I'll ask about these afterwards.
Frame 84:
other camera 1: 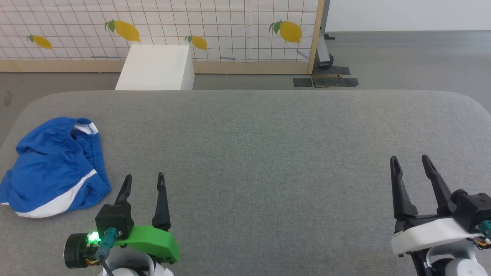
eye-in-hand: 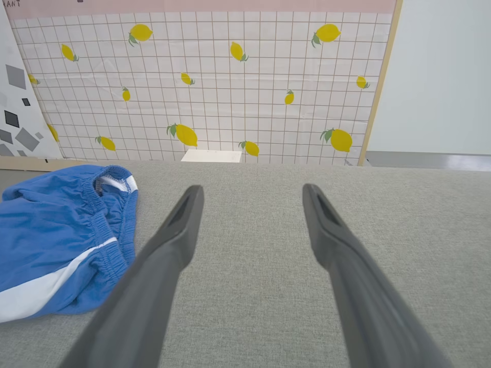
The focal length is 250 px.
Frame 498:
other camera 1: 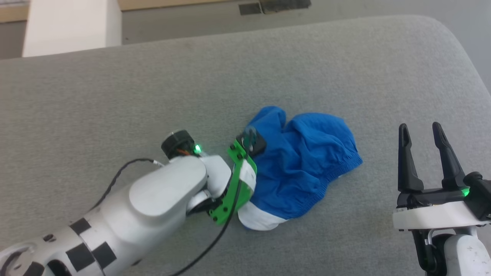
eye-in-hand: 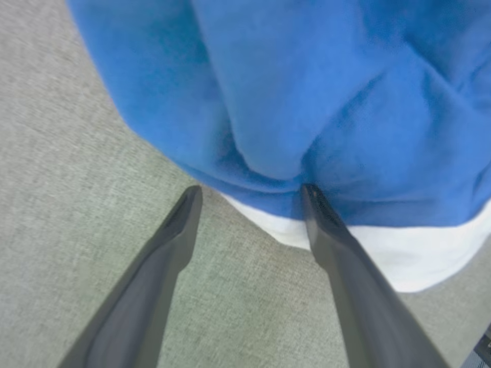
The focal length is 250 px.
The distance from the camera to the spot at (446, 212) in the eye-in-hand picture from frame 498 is 8cm.
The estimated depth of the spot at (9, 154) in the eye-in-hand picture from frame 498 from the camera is 10cm.
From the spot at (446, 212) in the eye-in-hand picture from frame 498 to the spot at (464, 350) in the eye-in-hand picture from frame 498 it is 12cm.
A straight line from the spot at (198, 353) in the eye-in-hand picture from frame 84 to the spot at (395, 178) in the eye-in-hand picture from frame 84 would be 39cm long.
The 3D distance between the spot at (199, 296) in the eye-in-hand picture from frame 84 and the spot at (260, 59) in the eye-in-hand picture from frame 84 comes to 77cm.
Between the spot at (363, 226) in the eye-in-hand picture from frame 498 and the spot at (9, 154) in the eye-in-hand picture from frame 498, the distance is 15cm.
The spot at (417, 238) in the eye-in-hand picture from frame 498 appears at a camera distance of 9cm.
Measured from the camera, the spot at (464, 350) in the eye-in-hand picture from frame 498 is 14cm away.
